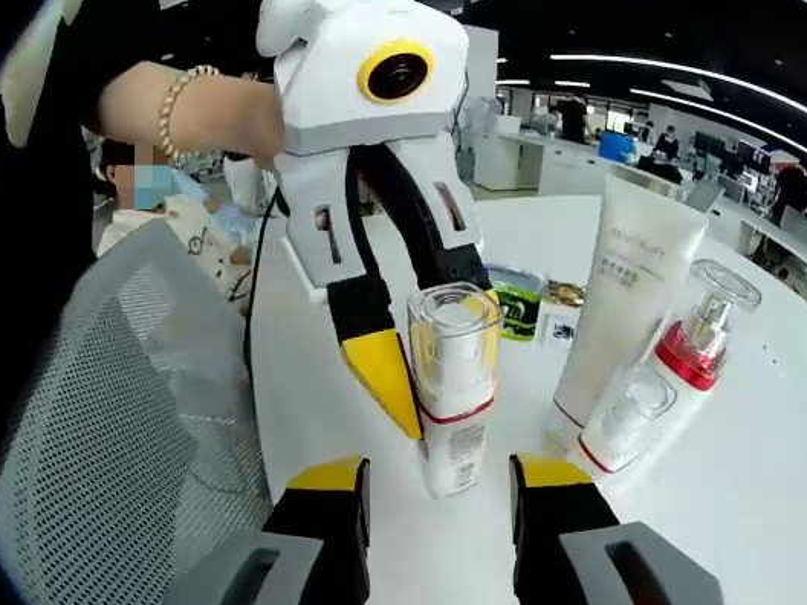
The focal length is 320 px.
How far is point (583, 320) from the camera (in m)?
0.179
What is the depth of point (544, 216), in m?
0.689
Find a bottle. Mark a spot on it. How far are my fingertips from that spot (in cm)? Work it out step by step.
Where the fingertips would meet: pixel (466, 449), depth ≈ 12.8 cm
Bottle: pixel (453, 320), depth ≈ 10.3 cm
Forward = object depth - fingertip depth = 10.3 - 12.8 = -2.5 cm
Right of the fingertips ≈ -0.7 cm
Down from the fingertips ≈ -5.5 cm
Straight-line distance = √(forward² + right² + down²) = √((-2.5)² + (-0.7)² + (-5.5)²) = 6.1 cm
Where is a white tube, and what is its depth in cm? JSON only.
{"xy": [650, 236], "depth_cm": 13.1}
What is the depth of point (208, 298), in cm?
28.9
